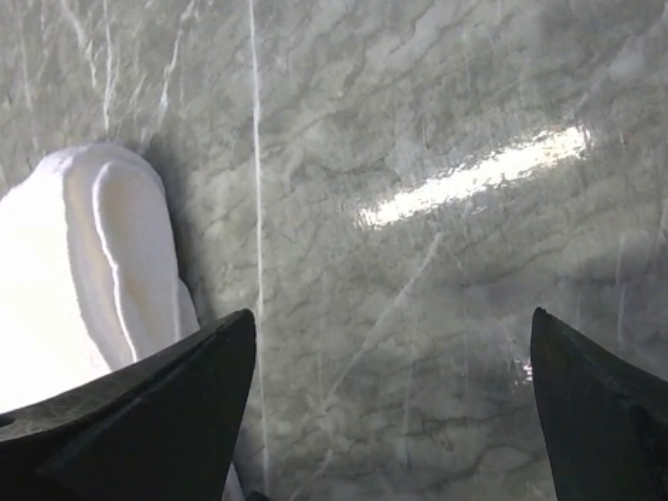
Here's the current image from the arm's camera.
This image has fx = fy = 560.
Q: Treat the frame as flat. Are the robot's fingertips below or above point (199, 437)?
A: above
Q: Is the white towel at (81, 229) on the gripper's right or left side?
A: left
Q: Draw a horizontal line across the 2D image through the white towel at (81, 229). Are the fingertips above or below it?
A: below
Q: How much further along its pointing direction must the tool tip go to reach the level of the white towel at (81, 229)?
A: about 0.074 m
